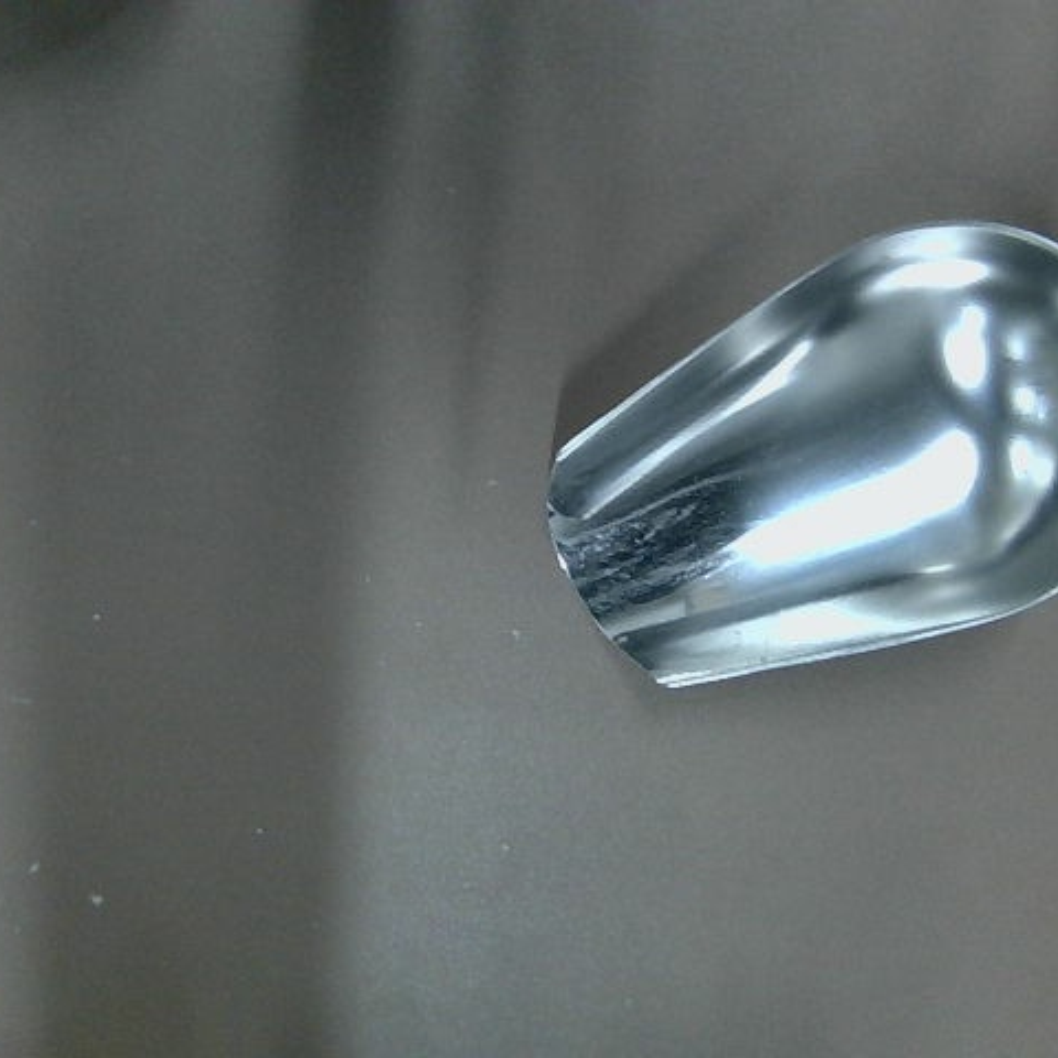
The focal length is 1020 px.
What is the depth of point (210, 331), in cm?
26.6
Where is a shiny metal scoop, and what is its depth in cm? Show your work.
Location: (856, 444)
Edge pixels: (875, 240), (971, 627)
Span in the image = sqrt((971 - 875)**2 + (627 - 240)**2) = 399 px
Actual span ~ 9.7 cm
Distance = focal length * actual span / span in the image = 1020 * 9.7 / 399 = 24.8 cm
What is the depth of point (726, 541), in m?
0.262
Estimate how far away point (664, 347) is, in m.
0.271
